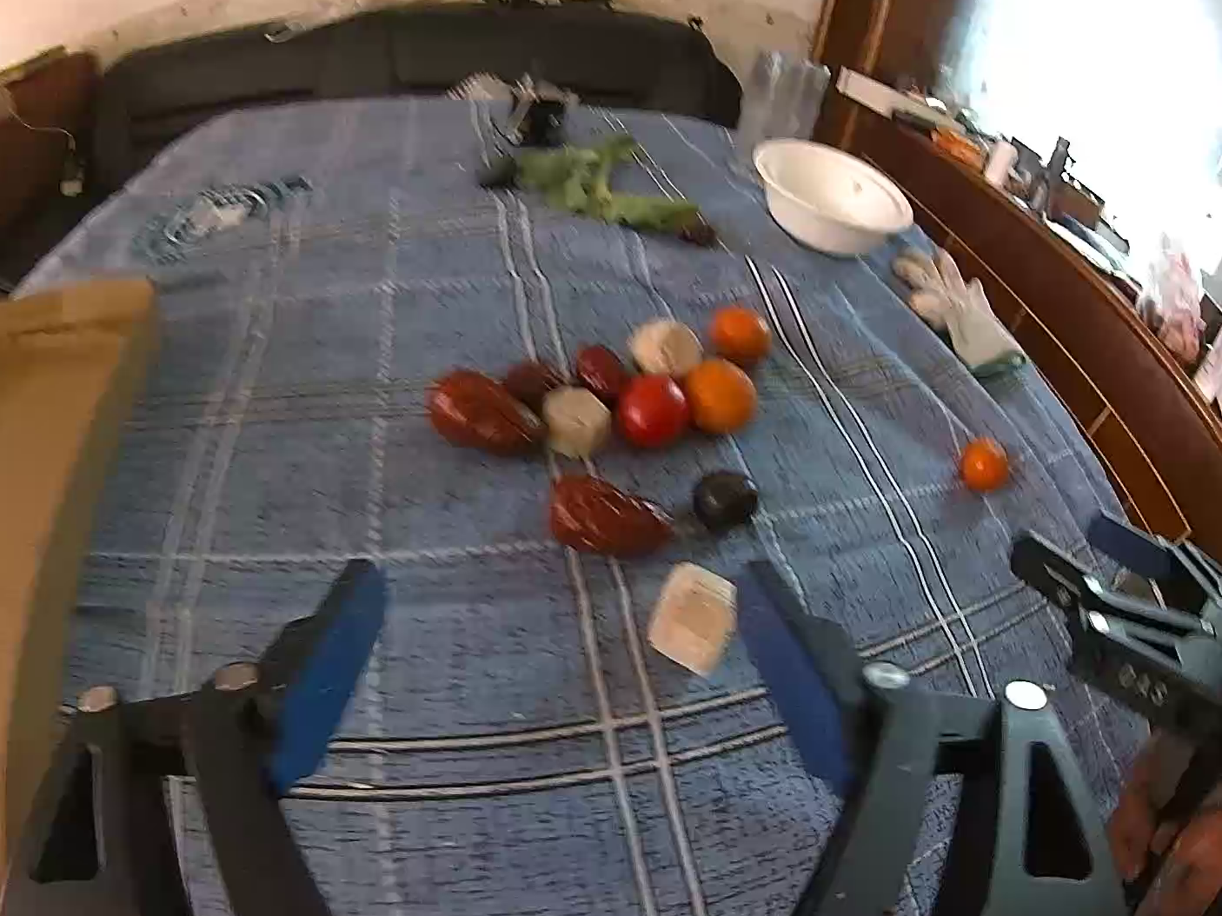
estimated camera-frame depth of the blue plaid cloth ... 12.9 cm
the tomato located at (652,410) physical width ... 3.1 cm
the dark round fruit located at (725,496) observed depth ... 19.5 cm
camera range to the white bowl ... 43.0 cm
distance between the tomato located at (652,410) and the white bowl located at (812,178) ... 37.1 cm
